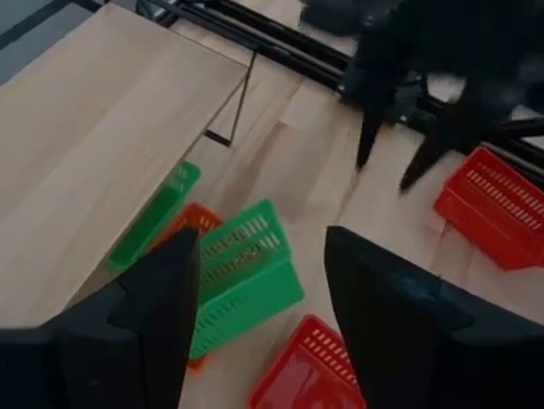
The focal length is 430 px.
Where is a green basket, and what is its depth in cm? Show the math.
Position in the image: (147, 231)
Edge pixels: (112, 270), (195, 166)
Apparent span = sqrt((195 - 112)^2 + (270 - 166)^2) = 133 px
True span ≈ 15.6 cm
Depth = focal length * true span / apparent span = 430 * 15.6 / 133 = 50.4 cm
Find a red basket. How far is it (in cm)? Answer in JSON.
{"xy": [500, 211], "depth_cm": 61.9}
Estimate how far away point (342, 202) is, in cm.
59.6
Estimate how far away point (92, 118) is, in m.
0.418
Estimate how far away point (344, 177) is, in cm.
62.0
